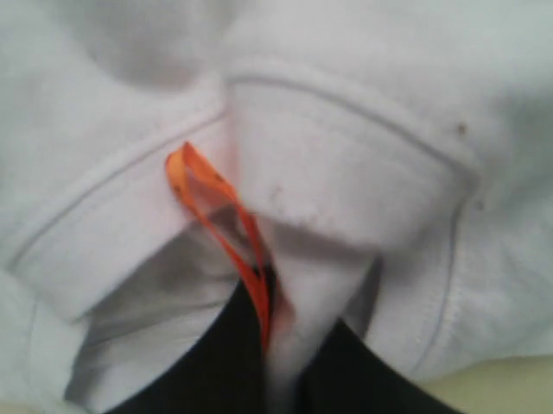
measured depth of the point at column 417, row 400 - 61mm
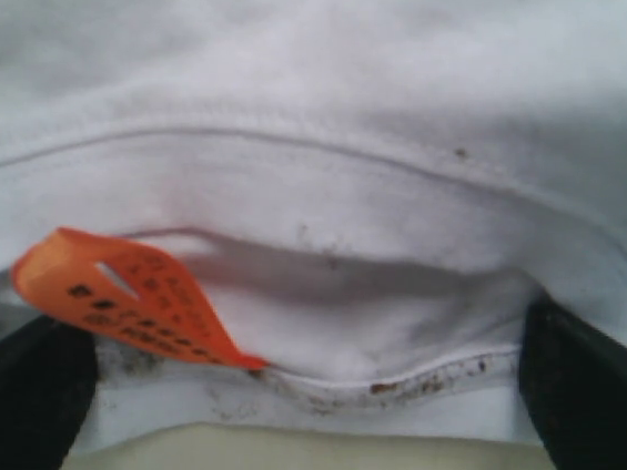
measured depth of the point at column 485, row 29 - 87mm
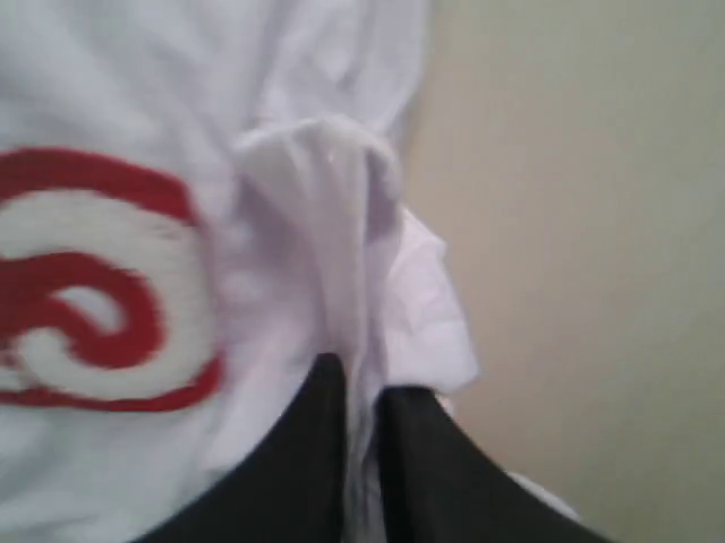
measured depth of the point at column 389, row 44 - 148mm
